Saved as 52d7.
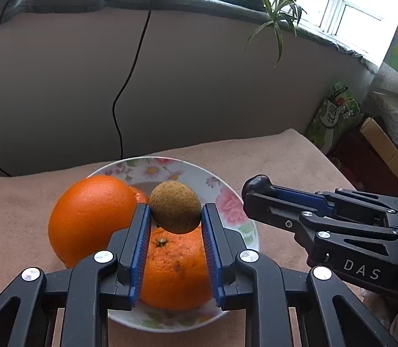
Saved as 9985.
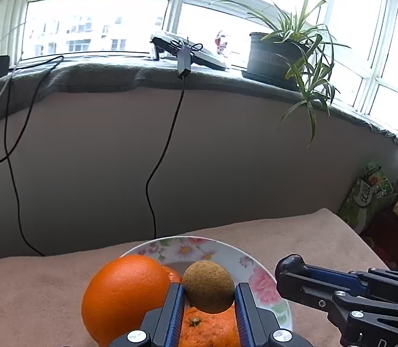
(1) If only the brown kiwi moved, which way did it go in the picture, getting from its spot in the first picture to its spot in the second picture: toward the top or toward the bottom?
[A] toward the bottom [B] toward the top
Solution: [A]
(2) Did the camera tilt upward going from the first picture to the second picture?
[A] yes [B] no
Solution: [A]
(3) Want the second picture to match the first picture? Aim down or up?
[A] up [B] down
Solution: [B]
